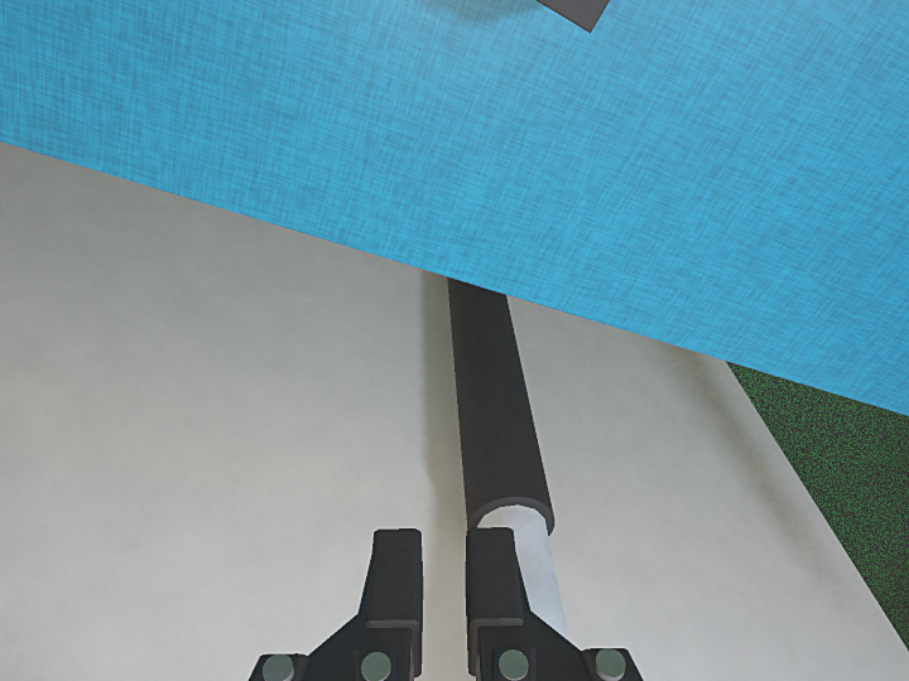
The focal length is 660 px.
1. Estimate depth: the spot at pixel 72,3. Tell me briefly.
39.2 cm.
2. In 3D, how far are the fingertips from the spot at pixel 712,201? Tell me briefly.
It's 43.4 cm.
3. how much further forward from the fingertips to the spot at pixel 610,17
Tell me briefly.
37.1 cm more.
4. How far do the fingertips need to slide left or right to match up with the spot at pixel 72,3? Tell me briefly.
Roughly 21.9 cm to the left.
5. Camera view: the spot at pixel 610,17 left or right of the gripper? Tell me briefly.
Right, I think.
